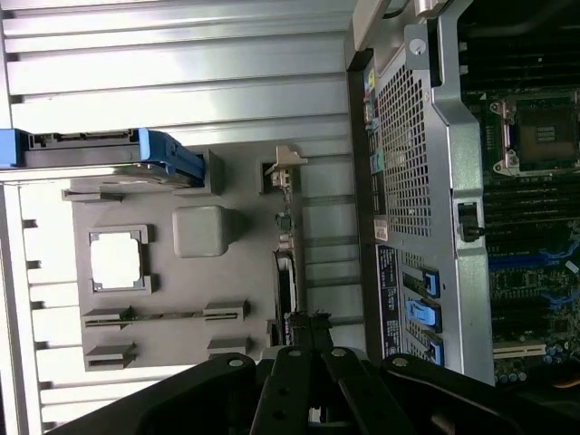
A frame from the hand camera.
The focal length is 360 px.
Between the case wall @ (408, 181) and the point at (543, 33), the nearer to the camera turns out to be the case wall @ (408, 181).
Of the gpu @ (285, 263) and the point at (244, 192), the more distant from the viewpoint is the point at (244, 192).
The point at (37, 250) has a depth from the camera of 0.35 meters.
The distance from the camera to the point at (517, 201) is 0.33 meters.
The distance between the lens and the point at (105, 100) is 0.35 meters.
